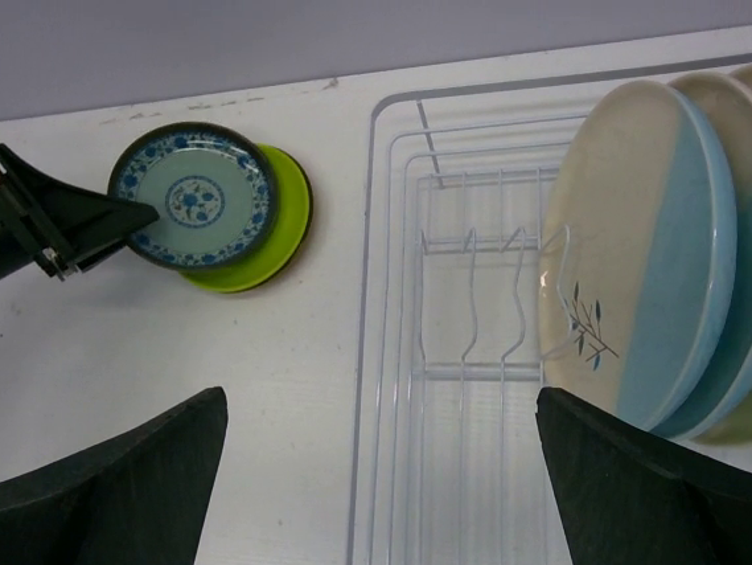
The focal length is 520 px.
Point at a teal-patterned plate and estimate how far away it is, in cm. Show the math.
Pixel: (210, 184)
Opposite edges: (170, 126), (222, 265)
Size in the image = sqrt((222 - 170)**2 + (265 - 126)**2) = 148 px
True size ~ 13.5 cm
Depth = focal length * true size / size in the image = 520 * 13.5 / 148 = 47.4 cm
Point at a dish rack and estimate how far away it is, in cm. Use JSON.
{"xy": [456, 545], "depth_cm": 39.9}
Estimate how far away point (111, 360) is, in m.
0.513
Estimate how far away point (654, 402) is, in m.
0.257
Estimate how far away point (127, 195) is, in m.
0.459
